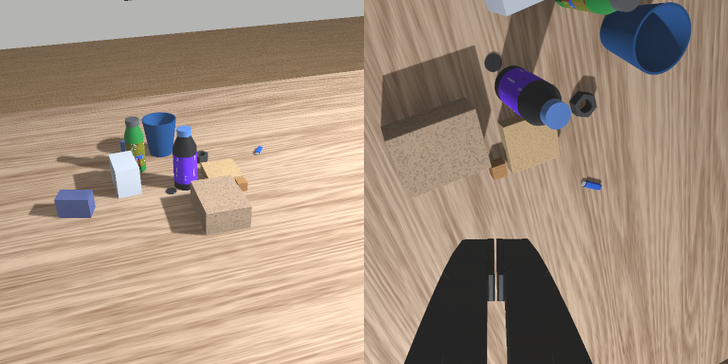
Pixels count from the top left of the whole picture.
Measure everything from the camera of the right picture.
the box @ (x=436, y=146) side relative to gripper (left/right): left
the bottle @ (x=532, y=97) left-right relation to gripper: right
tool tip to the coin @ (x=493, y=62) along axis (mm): 413
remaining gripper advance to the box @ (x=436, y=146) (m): 0.344
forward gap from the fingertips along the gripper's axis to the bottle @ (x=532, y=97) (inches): 12.8
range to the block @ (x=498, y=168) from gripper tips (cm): 43.1
